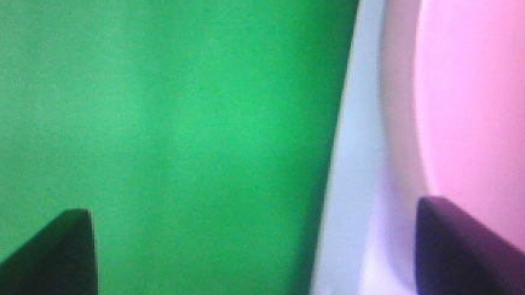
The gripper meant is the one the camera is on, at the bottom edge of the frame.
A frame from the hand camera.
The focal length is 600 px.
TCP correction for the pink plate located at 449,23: 6.9 centimeters right / 2.1 centimeters up.
